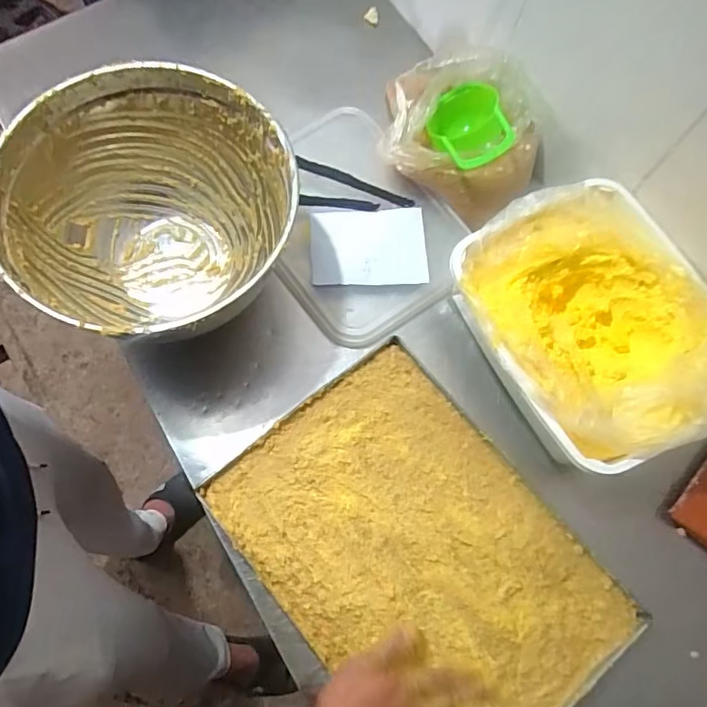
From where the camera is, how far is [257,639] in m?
1.233

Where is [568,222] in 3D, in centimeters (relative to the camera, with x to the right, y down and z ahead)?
(24.9, -15.0, 64.8)

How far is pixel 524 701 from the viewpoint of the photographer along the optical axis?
0.532 m

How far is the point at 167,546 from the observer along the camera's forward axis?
1285mm

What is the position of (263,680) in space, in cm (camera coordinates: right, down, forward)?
(-21.7, 79.2, 122.6)

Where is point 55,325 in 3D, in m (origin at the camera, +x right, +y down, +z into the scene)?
(-0.860, -0.078, 1.478)

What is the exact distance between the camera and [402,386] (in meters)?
0.643

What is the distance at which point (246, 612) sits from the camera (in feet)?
4.141

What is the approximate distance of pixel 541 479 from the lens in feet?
2.202

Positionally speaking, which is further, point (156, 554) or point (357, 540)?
point (156, 554)

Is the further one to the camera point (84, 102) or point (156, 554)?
point (156, 554)

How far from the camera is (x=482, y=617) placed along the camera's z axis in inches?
21.76

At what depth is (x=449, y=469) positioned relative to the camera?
1.999ft

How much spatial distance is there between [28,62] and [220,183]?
0.438m

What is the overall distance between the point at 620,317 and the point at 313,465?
1.333 feet

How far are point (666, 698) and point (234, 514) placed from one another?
51.4cm

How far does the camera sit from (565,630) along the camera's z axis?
0.563m

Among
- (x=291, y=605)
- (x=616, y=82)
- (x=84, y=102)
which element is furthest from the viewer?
(x=616, y=82)

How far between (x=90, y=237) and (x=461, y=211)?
1.566 ft

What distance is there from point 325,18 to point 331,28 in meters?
0.021

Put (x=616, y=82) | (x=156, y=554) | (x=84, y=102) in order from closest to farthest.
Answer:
(x=84, y=102), (x=616, y=82), (x=156, y=554)

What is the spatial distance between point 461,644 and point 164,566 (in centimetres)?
96.5

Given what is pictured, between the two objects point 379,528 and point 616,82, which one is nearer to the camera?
point 379,528
